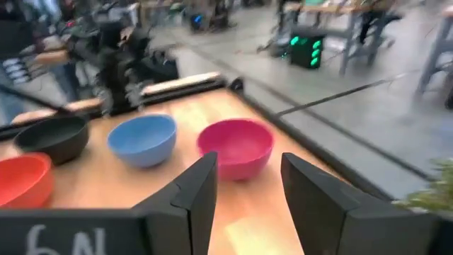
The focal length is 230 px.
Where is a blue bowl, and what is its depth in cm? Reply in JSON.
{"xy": [142, 138], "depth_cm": 55.5}
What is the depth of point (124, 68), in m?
0.557
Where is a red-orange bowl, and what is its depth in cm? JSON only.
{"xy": [25, 174], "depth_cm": 44.4}
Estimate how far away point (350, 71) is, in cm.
325.6
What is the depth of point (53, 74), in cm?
165.8
